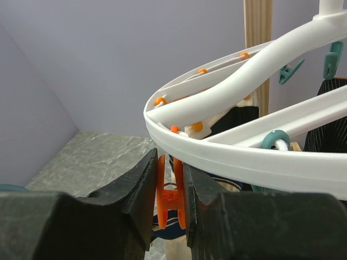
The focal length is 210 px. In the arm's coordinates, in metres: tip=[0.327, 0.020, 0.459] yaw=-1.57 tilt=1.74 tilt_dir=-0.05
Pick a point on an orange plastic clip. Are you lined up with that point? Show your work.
Orange plastic clip: pixel (171, 200)
Where the gripper would land if lowered straight down: (170, 155)
Error right in the image ≈ -0.003 m
Error up in the image ≈ -0.026 m
Image right, in the arm's axes = (cos(yaw), sin(yaw)) = (cos(-1.57), sin(-1.57)) = (0.001, -1.000)
Image up, in the arm's axes = (-sin(yaw), cos(yaw)) = (1.000, 0.001)
Move = error right × image right + error up × image up = -0.003 × (0.001, -1.000) + (-0.026) × (1.000, 0.001) = (-0.026, 0.003) m
New position = tip + move = (0.327, 0.020) + (-0.026, 0.003) = (0.301, 0.023) m
Distance to move = √((-0.026)² + 0.003²) = 0.026 m
Lined up (within 0.02 m)? 0.026 ≥ 0.02, so no
